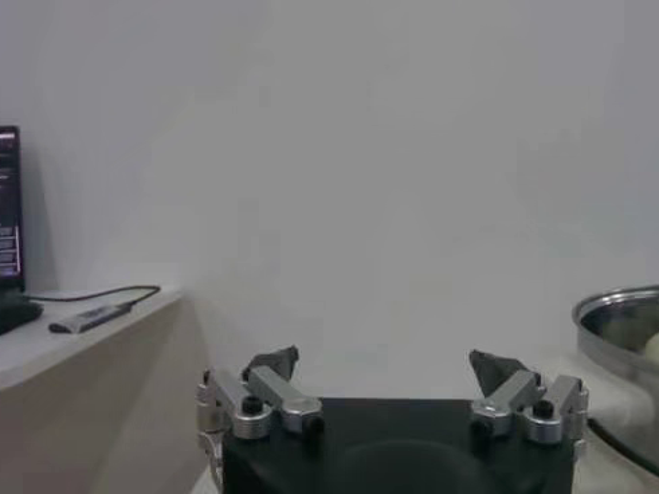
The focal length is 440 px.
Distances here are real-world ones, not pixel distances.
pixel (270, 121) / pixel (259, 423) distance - 57.5 centimetres
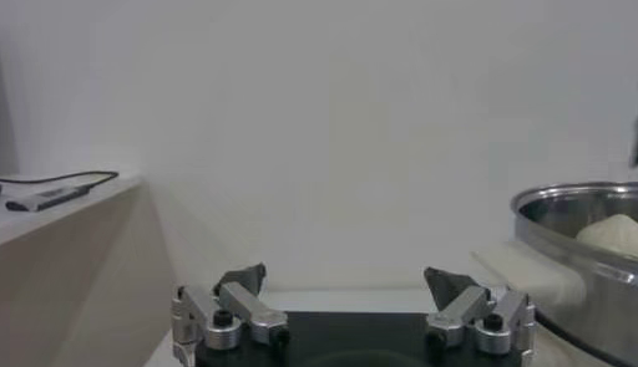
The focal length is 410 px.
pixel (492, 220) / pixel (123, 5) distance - 67.3 centimetres
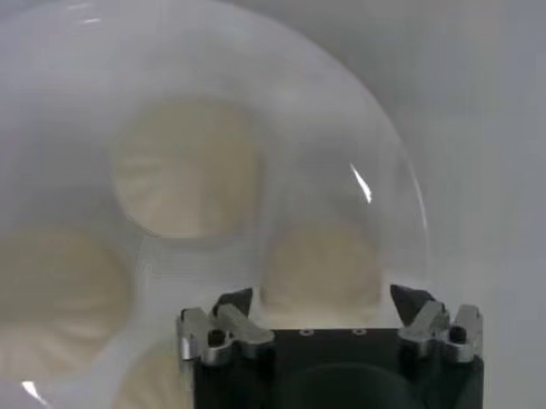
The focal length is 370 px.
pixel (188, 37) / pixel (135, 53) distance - 3.0 centimetres
